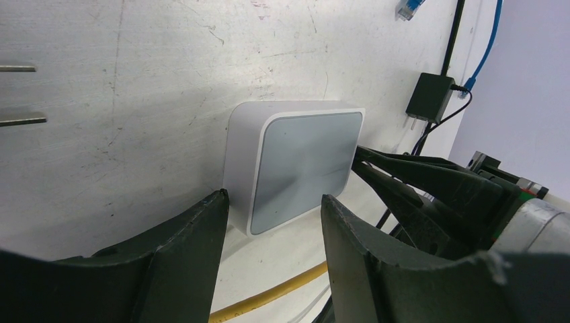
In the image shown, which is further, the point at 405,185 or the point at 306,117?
the point at 405,185

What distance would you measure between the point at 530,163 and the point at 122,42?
31.00 inches

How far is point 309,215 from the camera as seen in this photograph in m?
0.245

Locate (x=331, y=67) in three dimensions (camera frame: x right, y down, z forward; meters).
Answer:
(0.031, -0.064, 0.191)

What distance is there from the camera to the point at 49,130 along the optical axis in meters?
0.089

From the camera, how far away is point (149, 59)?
0.104 m

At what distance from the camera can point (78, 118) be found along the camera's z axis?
0.093 meters

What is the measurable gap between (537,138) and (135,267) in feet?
2.559

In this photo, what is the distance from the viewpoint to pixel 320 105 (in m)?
0.172

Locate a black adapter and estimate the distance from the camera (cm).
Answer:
(429, 98), 32.1 cm

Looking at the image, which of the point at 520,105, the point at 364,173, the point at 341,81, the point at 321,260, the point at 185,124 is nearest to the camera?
the point at 185,124

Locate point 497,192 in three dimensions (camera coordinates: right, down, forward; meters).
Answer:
(0.109, 0.014, 0.146)

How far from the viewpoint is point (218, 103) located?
13.3cm

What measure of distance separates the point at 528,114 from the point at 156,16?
2.429ft

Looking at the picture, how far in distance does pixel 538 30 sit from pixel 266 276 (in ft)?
2.218

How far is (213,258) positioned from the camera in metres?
0.122

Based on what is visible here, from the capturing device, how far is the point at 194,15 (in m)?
0.110

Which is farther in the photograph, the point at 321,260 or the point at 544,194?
the point at 321,260

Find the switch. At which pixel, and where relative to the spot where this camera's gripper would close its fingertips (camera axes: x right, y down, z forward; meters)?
(306, 168), offset (0.018, -0.015, 0.016)
